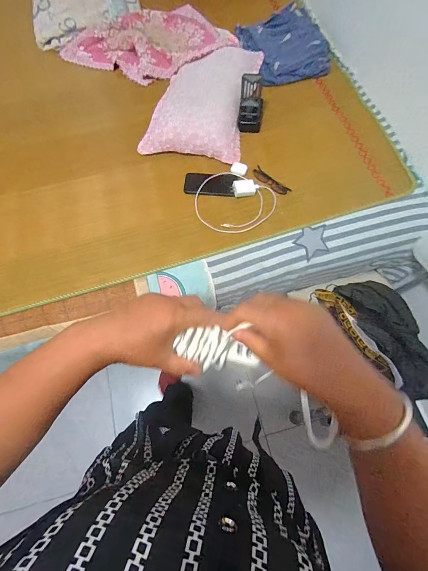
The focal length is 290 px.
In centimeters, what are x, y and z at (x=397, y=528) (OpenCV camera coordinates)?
(15.1, 20.0, 24.0)

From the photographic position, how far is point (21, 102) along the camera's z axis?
114.7cm

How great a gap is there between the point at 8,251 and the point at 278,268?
2.488 feet

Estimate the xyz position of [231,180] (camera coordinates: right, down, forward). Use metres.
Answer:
(0.053, -0.321, 0.893)

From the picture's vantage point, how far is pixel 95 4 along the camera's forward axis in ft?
3.84

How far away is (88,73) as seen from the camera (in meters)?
1.22

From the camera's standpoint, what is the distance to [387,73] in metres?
0.98

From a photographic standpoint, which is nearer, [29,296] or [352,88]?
[29,296]

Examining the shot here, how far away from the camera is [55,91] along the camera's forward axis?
120.7 centimetres

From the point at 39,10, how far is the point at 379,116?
1.41 m

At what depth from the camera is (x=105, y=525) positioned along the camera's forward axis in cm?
19.9

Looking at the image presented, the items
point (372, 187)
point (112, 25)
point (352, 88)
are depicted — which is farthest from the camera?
point (112, 25)

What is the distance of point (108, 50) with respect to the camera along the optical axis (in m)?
1.15

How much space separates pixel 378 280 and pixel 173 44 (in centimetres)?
117.7

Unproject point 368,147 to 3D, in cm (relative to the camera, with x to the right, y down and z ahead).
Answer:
(48.9, -43.6, 92.0)

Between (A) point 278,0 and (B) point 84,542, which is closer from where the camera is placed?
(B) point 84,542

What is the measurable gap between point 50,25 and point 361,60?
1.21 m

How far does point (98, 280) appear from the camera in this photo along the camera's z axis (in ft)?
2.62

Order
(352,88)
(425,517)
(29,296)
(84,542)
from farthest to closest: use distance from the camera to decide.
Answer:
(352,88), (29,296), (425,517), (84,542)

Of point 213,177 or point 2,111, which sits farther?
point 2,111

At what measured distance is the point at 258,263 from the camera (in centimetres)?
81.5

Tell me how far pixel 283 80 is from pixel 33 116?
3.097 ft

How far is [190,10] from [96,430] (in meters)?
1.81
